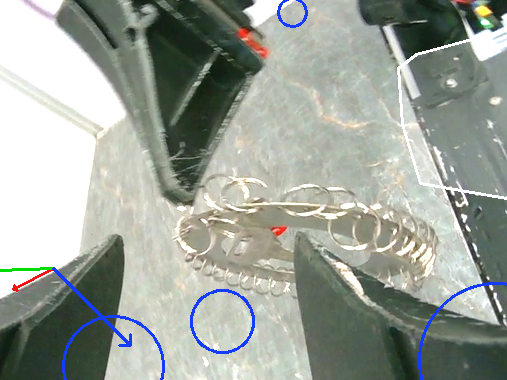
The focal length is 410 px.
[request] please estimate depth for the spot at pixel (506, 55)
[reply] around 0.490 m
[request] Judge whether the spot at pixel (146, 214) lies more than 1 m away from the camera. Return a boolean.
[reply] false
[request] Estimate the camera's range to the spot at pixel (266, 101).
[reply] around 0.697 m
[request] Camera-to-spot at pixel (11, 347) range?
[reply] around 0.064 m
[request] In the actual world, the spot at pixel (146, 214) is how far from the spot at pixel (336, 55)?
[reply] around 0.435 m
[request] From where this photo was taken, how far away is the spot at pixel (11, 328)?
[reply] around 0.067 m
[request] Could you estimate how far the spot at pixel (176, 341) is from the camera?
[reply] around 0.595 m
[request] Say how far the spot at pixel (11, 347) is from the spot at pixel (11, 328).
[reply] around 0.005 m
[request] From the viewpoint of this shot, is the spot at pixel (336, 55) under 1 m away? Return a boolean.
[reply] true
